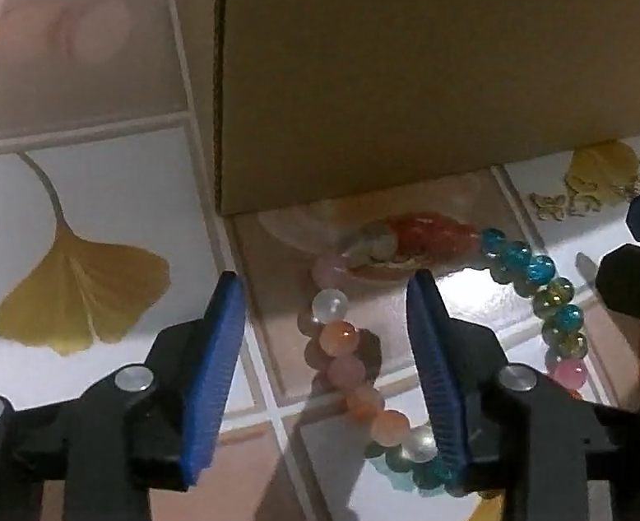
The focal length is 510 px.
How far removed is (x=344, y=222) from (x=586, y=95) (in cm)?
9.1

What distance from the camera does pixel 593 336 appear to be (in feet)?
0.502

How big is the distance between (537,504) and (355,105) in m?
0.092

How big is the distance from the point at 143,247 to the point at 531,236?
0.126m

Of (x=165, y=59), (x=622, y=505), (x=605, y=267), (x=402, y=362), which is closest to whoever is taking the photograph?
(x=622, y=505)

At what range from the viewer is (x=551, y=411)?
74mm

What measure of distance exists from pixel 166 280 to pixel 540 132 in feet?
0.424

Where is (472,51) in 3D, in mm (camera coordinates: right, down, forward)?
(36, -47, 106)

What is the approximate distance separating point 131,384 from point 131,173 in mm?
86

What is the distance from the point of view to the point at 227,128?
0.108m

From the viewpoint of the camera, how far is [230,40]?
8.3cm

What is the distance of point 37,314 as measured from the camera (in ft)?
0.406

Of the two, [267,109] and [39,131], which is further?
[39,131]

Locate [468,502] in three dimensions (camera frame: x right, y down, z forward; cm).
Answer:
(4.0, 7.0, 12.7)

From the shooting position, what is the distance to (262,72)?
0.094 metres

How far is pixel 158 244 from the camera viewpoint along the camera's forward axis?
0.461ft

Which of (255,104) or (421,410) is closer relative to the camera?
(255,104)

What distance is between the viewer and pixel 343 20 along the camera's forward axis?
8.6 centimetres

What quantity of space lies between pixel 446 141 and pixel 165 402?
0.107 metres

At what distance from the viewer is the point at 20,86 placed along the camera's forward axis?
0.151m

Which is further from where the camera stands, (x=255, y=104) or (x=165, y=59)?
(x=165, y=59)

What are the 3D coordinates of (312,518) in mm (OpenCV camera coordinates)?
(-2, 67, 119)

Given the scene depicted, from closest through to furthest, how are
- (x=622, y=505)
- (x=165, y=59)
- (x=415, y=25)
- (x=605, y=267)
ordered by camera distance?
(x=622, y=505)
(x=415, y=25)
(x=605, y=267)
(x=165, y=59)
